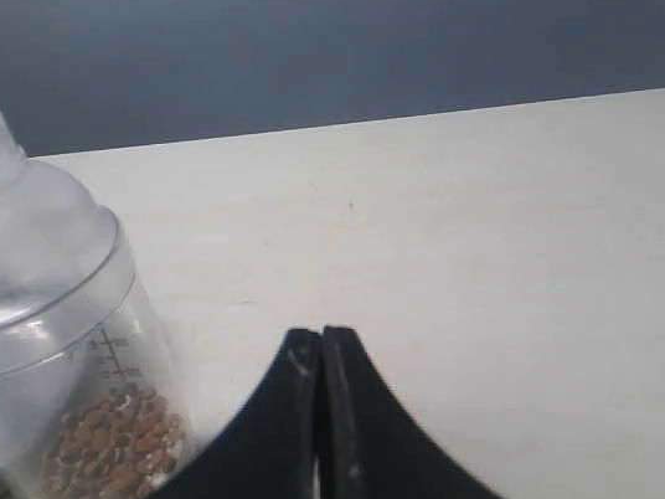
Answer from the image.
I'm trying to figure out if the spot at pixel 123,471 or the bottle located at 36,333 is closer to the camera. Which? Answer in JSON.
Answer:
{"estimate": "bottle located at 36,333"}
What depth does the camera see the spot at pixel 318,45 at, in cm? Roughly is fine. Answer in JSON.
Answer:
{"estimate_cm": 68}
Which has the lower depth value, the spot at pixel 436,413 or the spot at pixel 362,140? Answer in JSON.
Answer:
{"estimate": "spot at pixel 436,413"}
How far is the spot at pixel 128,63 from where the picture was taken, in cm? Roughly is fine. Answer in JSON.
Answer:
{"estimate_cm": 73}
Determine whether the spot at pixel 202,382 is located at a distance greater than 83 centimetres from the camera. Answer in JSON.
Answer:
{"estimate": false}
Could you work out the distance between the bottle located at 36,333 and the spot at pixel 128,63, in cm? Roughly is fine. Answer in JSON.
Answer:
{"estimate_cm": 61}
